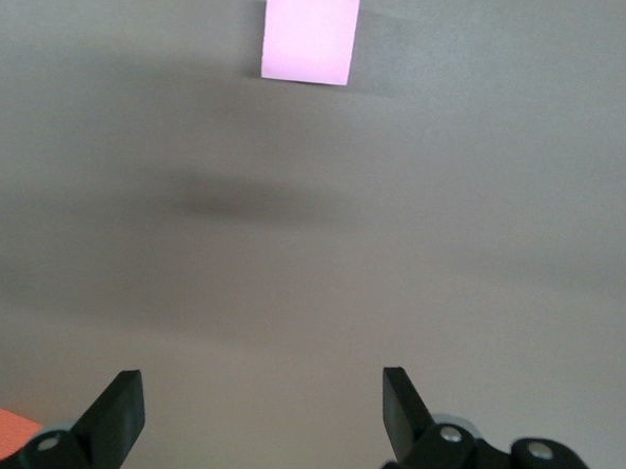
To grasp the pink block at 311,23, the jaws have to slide right.
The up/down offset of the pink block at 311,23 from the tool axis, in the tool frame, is 0.183 m up.
